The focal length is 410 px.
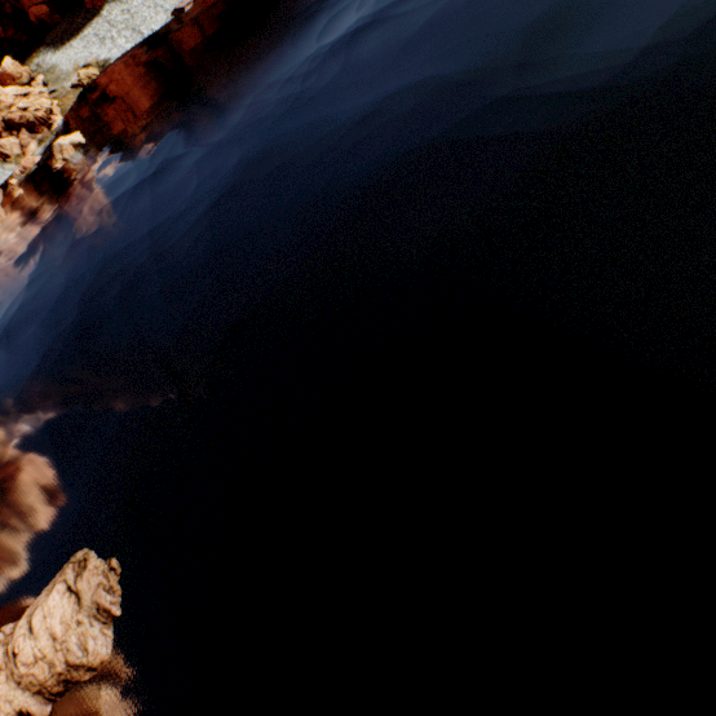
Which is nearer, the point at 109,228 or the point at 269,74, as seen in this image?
the point at 109,228

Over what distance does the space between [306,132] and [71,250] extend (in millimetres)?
11642

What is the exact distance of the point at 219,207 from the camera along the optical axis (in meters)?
14.1

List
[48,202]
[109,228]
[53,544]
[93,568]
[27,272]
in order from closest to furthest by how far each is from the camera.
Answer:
[93,568], [53,544], [109,228], [27,272], [48,202]

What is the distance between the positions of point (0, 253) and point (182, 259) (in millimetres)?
15276

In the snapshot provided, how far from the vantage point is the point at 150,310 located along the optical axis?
1267 centimetres

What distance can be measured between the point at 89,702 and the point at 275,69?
2213cm

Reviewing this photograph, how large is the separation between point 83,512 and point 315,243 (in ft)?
28.9

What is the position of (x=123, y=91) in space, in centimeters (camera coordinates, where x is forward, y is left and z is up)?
(2693, 1616, 1838)

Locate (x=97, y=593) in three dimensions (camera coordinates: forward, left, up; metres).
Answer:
(8.12, 5.22, -4.68)

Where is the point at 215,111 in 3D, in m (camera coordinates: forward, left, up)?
(18.50, 6.69, 11.49)

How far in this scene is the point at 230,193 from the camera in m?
14.3

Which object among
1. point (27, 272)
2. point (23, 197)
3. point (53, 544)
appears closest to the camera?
point (53, 544)

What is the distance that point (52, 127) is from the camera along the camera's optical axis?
29487mm

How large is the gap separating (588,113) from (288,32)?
16956mm

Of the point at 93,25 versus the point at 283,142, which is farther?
the point at 93,25

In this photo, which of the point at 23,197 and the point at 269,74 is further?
the point at 23,197

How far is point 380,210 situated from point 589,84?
563cm

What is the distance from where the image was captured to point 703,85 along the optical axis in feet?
28.5

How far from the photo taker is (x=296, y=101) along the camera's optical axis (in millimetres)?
15718

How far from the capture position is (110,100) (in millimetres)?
27199

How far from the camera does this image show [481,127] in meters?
10.7

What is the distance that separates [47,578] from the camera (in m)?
9.06
